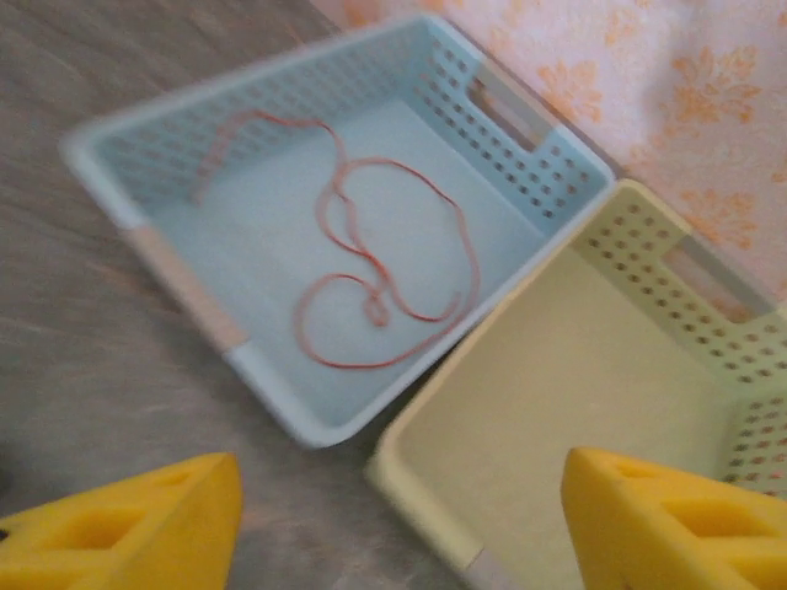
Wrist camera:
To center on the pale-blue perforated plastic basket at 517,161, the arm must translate right.
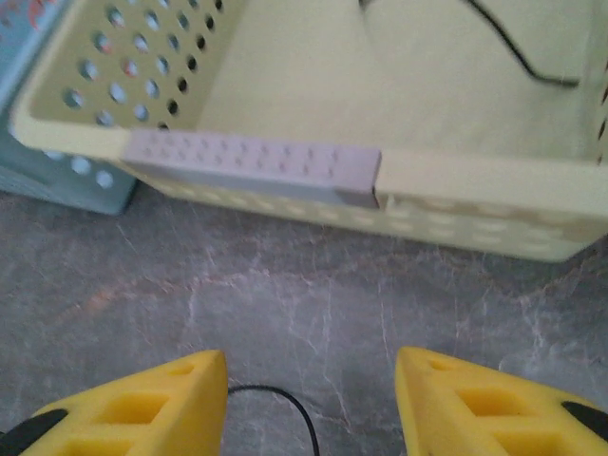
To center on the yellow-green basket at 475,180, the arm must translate right.
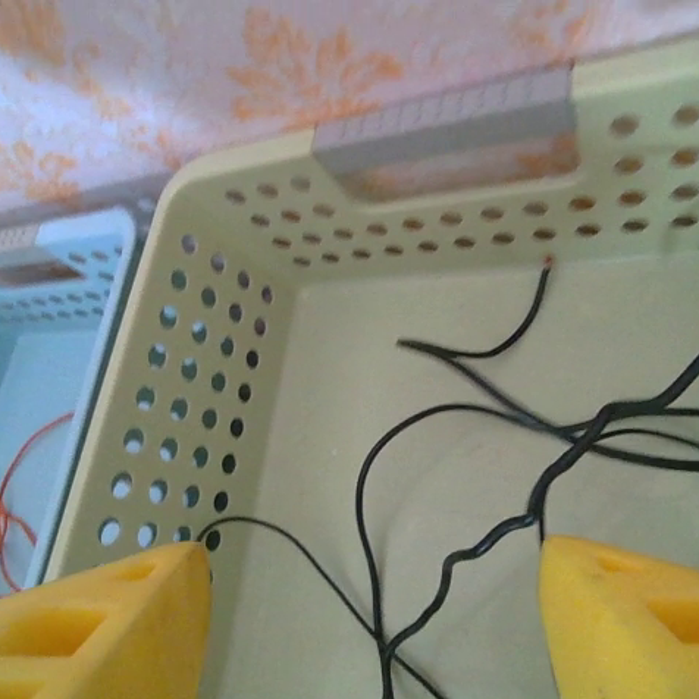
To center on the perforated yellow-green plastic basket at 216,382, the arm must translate left.
